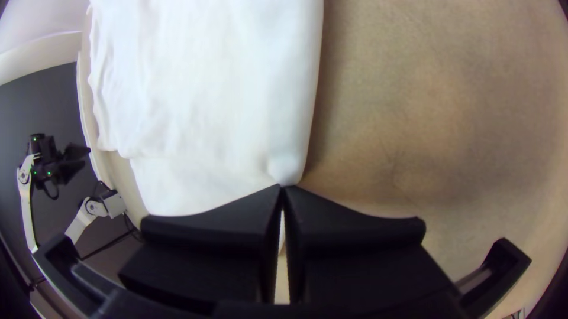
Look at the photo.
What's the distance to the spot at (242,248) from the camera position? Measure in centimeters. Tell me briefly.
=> Looks like 3.7cm.
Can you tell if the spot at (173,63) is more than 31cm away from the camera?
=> No
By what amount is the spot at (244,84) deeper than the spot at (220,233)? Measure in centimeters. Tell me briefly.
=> It's 7.0cm deeper.
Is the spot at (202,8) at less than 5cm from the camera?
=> No
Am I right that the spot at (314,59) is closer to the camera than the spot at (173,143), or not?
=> Yes
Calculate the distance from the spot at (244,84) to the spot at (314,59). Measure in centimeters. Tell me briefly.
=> Around 4.2cm, point to point.
